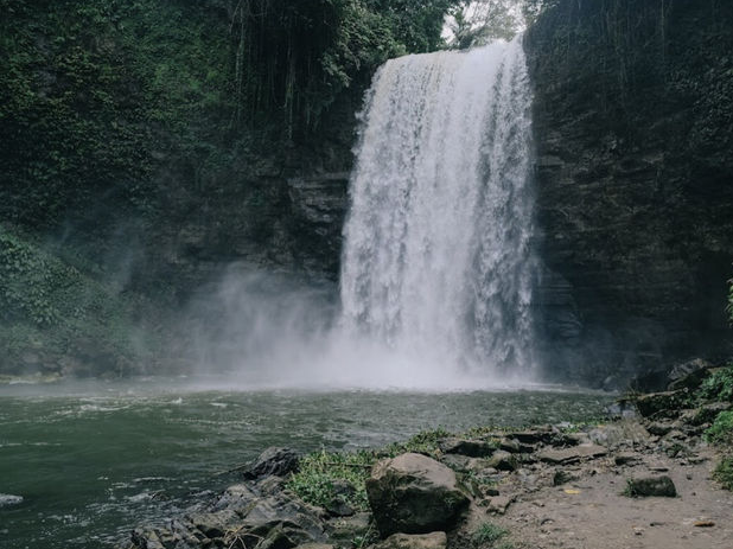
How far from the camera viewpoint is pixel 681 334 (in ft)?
49.5

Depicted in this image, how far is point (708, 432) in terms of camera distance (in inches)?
241

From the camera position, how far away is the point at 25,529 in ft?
15.9

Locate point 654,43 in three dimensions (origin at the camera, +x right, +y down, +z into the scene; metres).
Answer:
(7.93, -6.37, 14.96)

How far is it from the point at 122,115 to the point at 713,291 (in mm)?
20060

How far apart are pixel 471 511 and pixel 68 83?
20726 millimetres

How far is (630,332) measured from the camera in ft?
52.6

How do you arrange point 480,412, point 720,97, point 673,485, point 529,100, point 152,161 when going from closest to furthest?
point 673,485 < point 480,412 < point 720,97 < point 529,100 < point 152,161

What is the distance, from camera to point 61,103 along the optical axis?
19186mm

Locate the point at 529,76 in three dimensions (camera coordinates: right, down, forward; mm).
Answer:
(5267, -6395, 17563)

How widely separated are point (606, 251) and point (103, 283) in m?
17.2

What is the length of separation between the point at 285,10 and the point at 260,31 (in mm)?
1312

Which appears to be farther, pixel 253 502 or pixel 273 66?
pixel 273 66

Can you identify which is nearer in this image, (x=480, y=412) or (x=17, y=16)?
(x=480, y=412)

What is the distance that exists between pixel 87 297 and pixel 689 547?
64.8 ft

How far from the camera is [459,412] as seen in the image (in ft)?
34.2

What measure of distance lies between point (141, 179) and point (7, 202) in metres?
4.44

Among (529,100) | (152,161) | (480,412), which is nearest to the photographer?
(480,412)

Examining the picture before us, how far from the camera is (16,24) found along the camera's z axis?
62.2ft

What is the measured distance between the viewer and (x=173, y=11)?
21350 millimetres

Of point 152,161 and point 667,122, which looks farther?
point 152,161

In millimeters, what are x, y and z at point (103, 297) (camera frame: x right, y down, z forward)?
(-9442, 810, 19692)

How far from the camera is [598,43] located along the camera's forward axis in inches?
628
